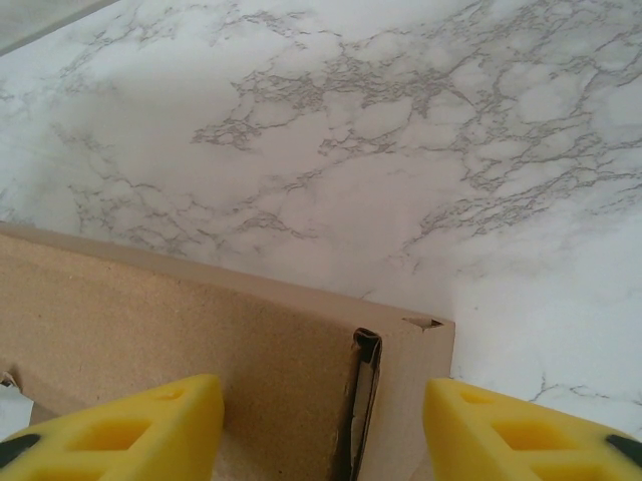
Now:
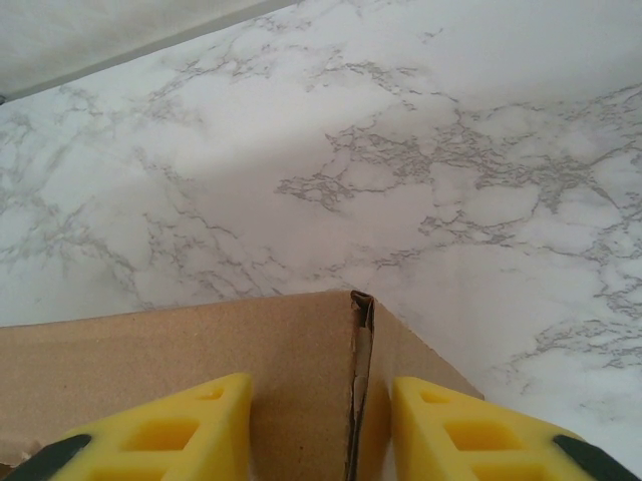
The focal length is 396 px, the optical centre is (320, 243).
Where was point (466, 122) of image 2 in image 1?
[349, 53]
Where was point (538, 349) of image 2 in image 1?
[422, 233]
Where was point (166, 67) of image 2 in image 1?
[73, 42]
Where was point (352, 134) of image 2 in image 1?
[254, 79]
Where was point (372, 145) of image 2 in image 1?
[272, 86]
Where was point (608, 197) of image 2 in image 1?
[464, 97]
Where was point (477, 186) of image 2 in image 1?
[363, 106]
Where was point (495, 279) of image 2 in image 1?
[383, 181]
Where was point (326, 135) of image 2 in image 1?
[231, 83]
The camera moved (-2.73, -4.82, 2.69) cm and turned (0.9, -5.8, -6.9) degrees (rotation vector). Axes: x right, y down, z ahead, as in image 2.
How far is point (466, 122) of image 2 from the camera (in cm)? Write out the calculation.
Match in image 1: (349, 53)
Lens distortion: small
Corrected for the turn = (349, 53) rotated by (-0.9, 5.8, 6.9) degrees = (412, 65)
Parallax in y = 65 - 122 = -57 px
Pixels from centre = 65 - 243 = -178 px
Depth = (focal length * move down - pixels from centre * move ahead) / parallax = (396 * (-4.82) - (-178) * 2.69) / (-57) = (-1908.72 - (-478.82)) / (-57) = -1429.9 / (-57) = 25.1 cm
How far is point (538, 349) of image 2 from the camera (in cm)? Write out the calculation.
Match in image 1: (422, 233)
Lens distortion: small
Corrected for the turn = (422, 233) rotated by (-0.9, 5.8, 6.9) degrees = (466, 254)
Parallax in y = 254 - 349 = -95 px
Pixels from centre = 254 - 243 = 11 px
Depth = (focal length * move down - pixels from centre * move ahead) / parallax = (396 * (-4.82) - 11 * 2.69) / (-95) = (-1908.72 - 29.59) / (-95) = -1938.31 / (-95) = 20.4 cm
